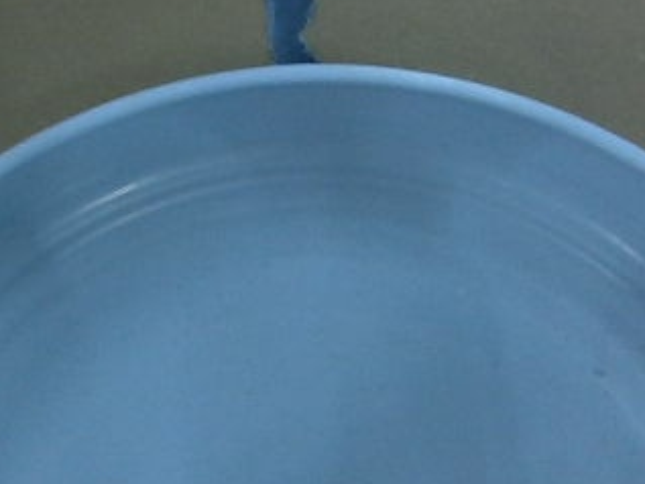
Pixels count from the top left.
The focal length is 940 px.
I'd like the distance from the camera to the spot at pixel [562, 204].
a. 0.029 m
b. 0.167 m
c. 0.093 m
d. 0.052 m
b
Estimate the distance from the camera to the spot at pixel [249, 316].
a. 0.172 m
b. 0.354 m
a
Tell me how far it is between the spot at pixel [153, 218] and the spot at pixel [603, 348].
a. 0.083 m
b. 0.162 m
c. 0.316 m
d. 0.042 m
a
